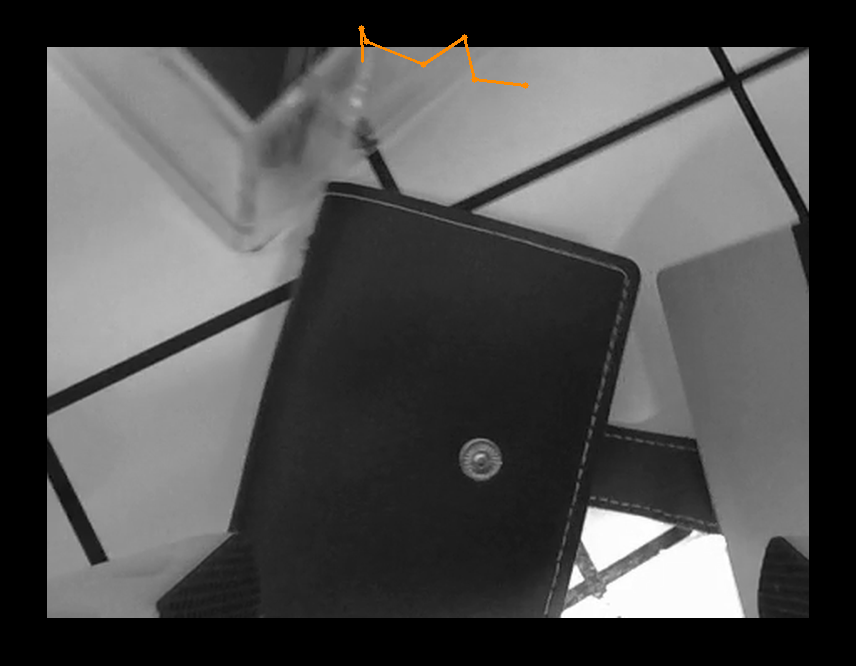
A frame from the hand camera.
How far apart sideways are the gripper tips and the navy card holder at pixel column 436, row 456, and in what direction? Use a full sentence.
The left/right gap between the gripper fingers and the navy card holder at pixel column 436, row 456 measures 0.6 in left.

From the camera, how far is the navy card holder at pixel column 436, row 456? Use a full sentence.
Along the camera's viewing axis, the navy card holder at pixel column 436, row 456 is 5.9 in out.

